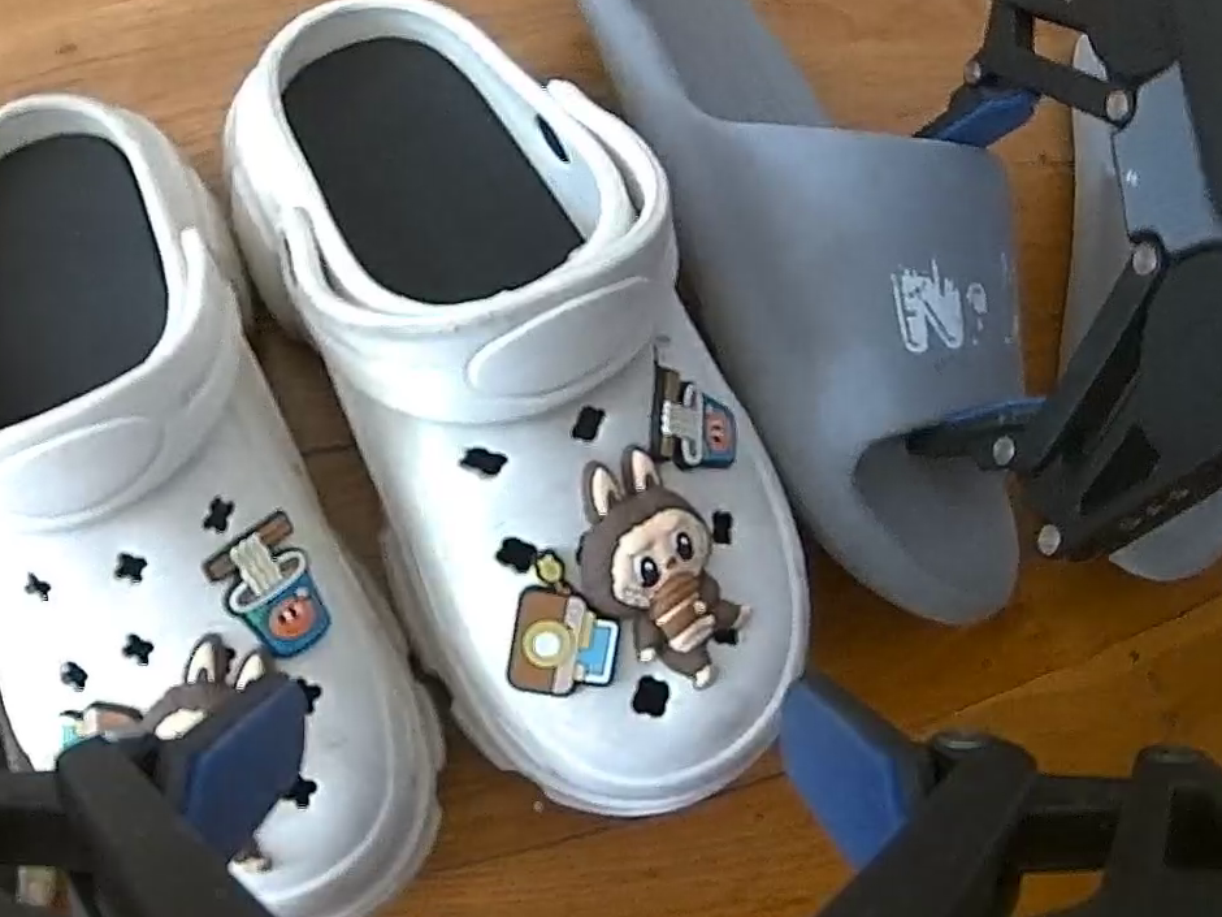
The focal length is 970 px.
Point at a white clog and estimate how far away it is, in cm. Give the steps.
Position in the image: (594, 548)
Edge pixels: (368, 465), (689, 324)
Span in pixels = √((689 − 368)² + (465 − 324)²) = 351 px
Actual span ≈ 8.2 cm
Depth = focal length × actual span ÷ span in pixels = 970 × 8.2 ÷ 351 = 22.7 cm
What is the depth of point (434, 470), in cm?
21.0
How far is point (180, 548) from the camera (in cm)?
18.8
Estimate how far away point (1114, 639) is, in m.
0.31
